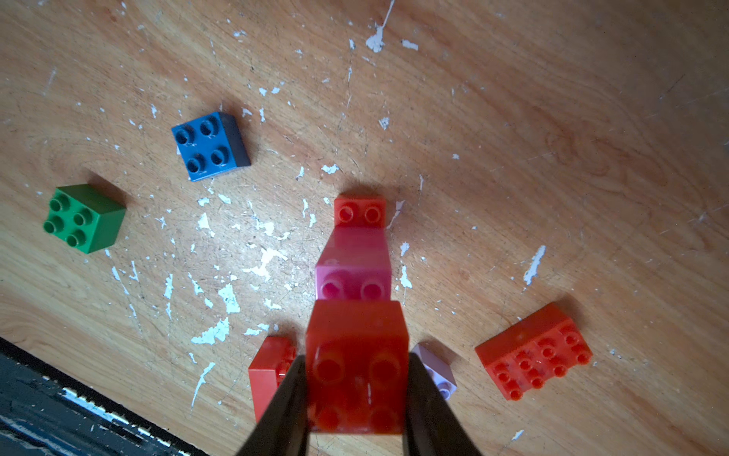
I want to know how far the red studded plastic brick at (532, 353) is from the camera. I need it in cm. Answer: about 17.3 cm
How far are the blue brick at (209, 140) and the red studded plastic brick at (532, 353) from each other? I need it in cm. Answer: about 24.6 cm
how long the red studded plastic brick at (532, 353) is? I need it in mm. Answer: about 61 mm
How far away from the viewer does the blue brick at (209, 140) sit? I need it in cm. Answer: about 15.4 cm
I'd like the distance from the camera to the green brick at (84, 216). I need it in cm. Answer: about 16.6 cm
